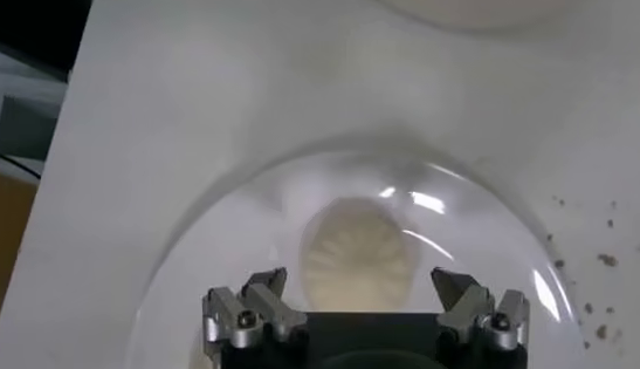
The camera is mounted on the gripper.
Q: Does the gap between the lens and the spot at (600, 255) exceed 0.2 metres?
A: yep
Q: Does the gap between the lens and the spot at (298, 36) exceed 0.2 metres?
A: yep
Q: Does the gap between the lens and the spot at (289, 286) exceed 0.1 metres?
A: yep
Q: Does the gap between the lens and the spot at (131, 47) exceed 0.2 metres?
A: yep
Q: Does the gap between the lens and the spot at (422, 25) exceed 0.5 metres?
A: nope
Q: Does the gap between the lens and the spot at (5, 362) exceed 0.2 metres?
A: yep
